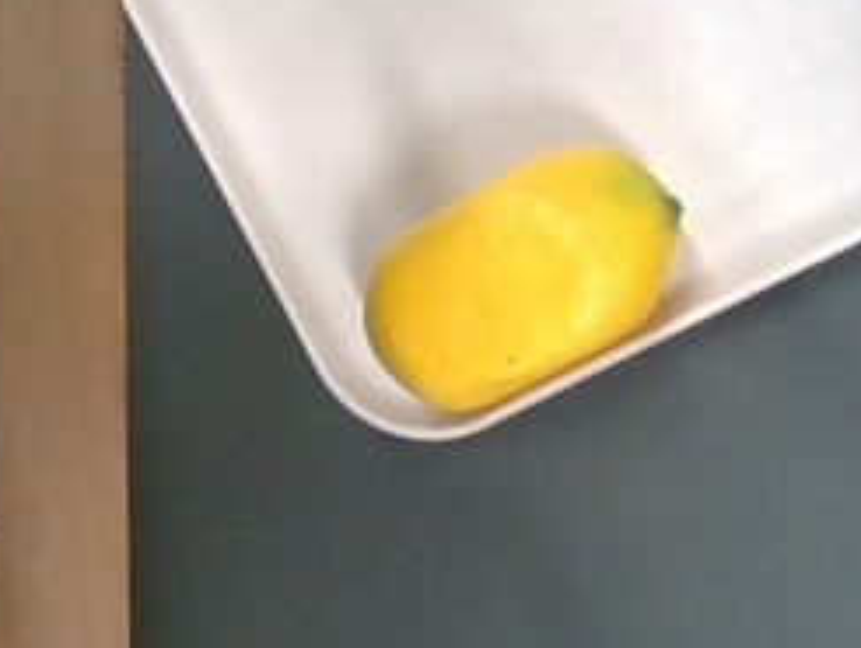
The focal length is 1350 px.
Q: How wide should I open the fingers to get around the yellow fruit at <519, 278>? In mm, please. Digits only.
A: 48
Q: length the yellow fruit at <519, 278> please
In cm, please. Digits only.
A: 8.1
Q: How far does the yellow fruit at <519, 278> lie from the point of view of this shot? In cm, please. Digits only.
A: 31.5
